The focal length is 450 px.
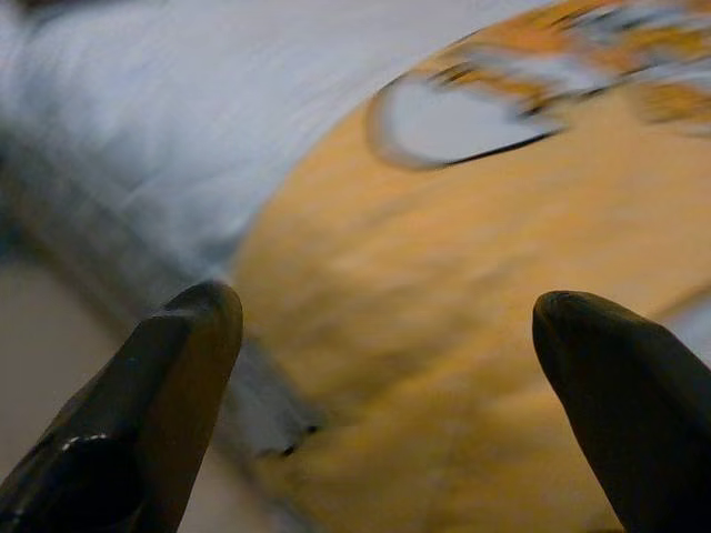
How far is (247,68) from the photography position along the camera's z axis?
1.595 feet

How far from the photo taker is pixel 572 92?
1.136ft

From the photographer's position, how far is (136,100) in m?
0.473

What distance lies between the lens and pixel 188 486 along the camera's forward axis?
2.90 inches

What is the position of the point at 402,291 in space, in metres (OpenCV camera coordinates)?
(0.026, 0.015, 0.241)

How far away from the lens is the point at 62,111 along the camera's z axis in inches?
20.23

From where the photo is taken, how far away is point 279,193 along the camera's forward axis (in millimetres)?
331

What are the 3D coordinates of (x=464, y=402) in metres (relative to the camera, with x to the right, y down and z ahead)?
(0.053, 0.066, 0.213)

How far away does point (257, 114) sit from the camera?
40.5 cm

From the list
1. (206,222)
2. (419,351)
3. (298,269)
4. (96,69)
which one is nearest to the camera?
(419,351)

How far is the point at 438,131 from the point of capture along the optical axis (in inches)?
13.36

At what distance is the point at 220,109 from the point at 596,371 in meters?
0.416

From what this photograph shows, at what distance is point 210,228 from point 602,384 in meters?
0.323

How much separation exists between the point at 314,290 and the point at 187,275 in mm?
156

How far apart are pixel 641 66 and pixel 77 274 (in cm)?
75.2

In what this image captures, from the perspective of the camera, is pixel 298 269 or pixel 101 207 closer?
pixel 298 269

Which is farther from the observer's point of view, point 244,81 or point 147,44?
point 147,44

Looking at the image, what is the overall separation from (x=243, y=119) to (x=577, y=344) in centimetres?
37.7

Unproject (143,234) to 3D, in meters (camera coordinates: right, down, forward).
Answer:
(-0.193, -0.026, 0.414)

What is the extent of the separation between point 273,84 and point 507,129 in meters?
0.247

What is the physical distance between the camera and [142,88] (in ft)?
1.594

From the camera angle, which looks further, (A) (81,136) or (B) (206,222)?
(A) (81,136)

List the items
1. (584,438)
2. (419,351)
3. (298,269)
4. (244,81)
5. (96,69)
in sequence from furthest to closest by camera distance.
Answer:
1. (96,69)
2. (244,81)
3. (298,269)
4. (419,351)
5. (584,438)
